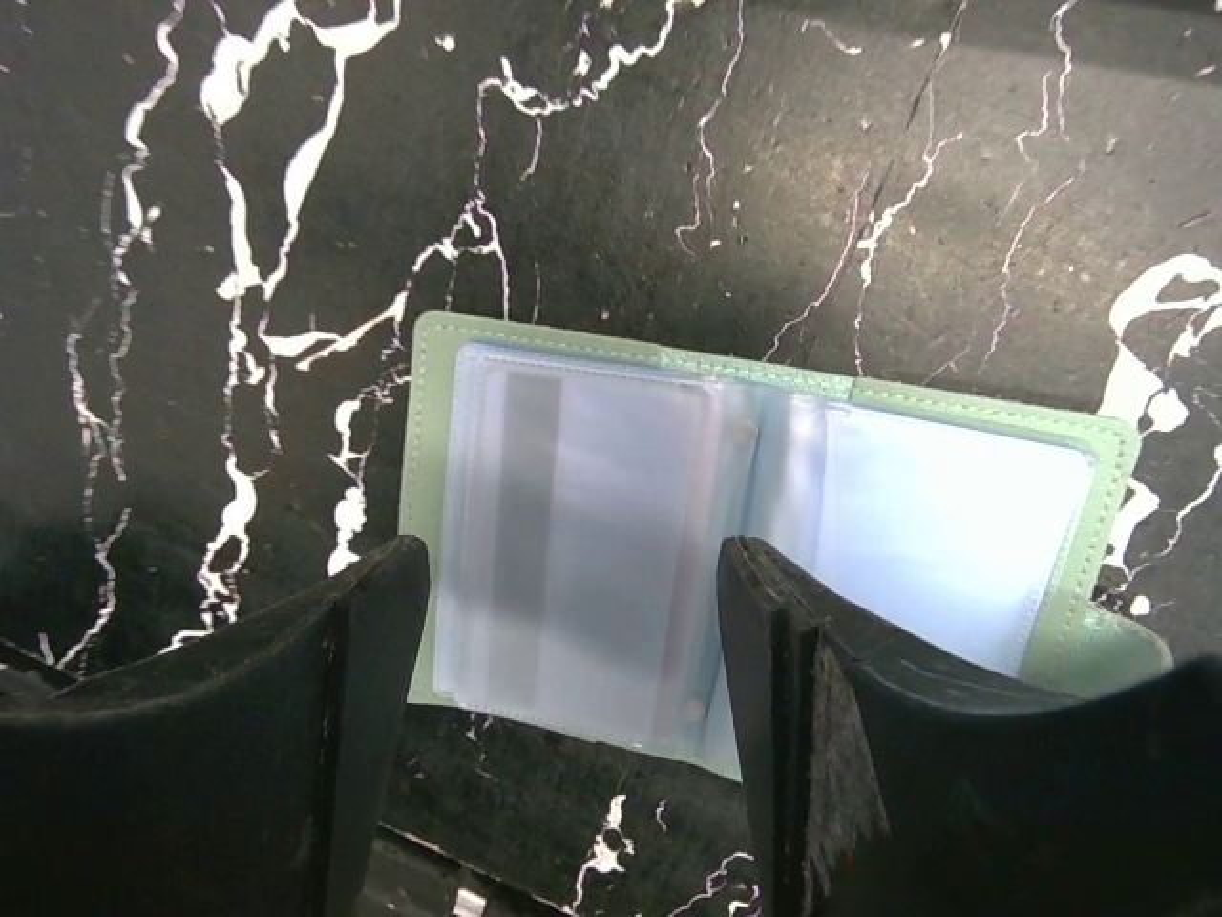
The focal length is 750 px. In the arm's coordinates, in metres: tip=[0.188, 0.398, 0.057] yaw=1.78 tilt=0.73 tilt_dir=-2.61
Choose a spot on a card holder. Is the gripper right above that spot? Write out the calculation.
Card holder: pixel (592, 535)
Going straight down, the gripper lands at: (614, 507)
Error right in the picture ~ -0.006 m
Error up in the picture ~ -0.008 m
Picture right, in the arm's axes = (cos(yaw), sin(yaw)) = (cos(1.78), sin(1.78)) = (-0.208, 0.978)
Picture up, in the arm's axes = (-sin(yaw), cos(yaw)) = (-0.978, -0.208)
Move = error right * picture right + error up * picture up = -0.006 * (-0.208, 0.978) + (-0.008) * (-0.978, -0.208) = (0.009, -0.004) m
New position = tip + move = (0.188, 0.398) + (0.009, -0.004) = (0.197, 0.394) m
Distance to move = sqrt(0.009**2 + (-0.004)**2) = 0.010 m
Lined up (within 0.02 m)? 0.010 < 0.02, so yes
